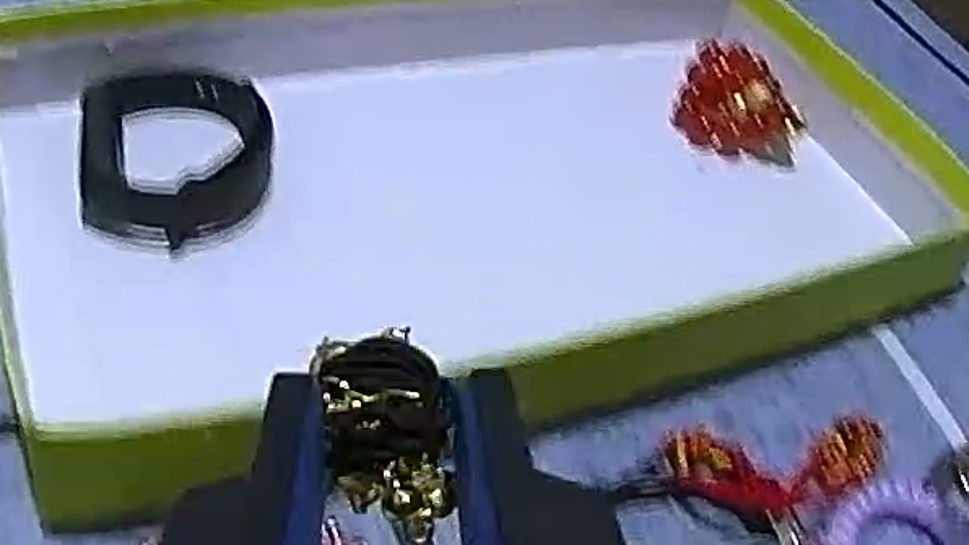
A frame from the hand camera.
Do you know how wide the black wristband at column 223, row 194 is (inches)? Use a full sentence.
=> The width of the black wristband at column 223, row 194 is 2.0 inches.
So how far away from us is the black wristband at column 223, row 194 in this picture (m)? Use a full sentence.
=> Relative to the camera, the black wristband at column 223, row 194 sits at a depth of 0.253 metres.
